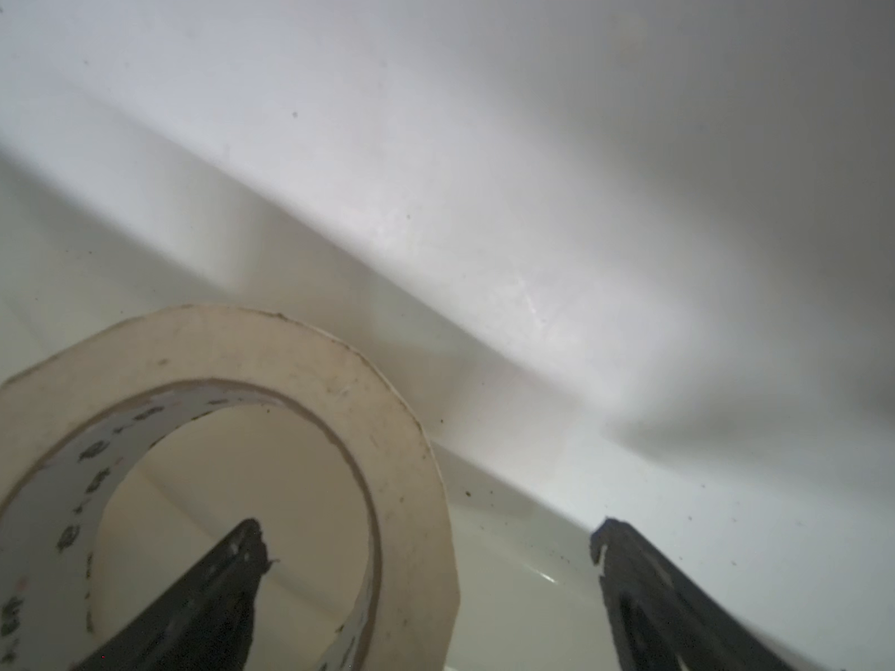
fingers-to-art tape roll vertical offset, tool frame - up: 29mm
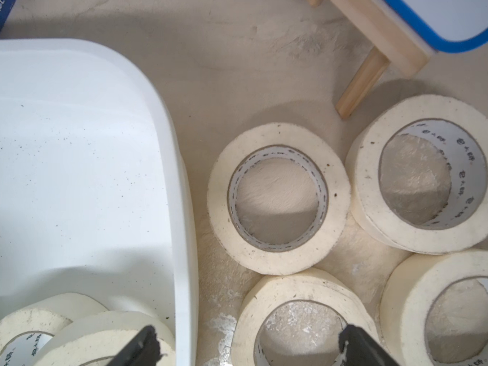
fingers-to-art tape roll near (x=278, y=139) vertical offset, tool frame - up: 44mm
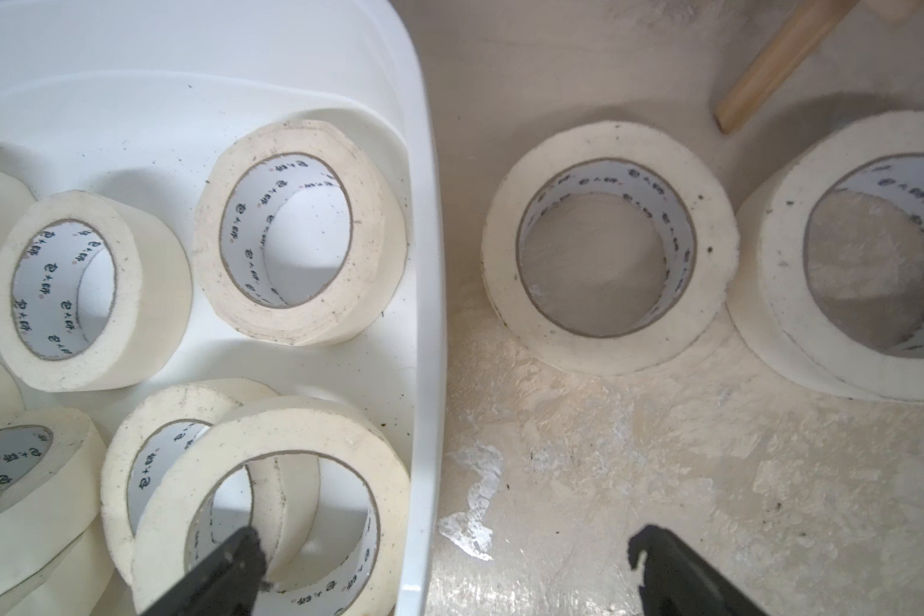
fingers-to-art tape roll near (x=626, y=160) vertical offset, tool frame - up: 70mm
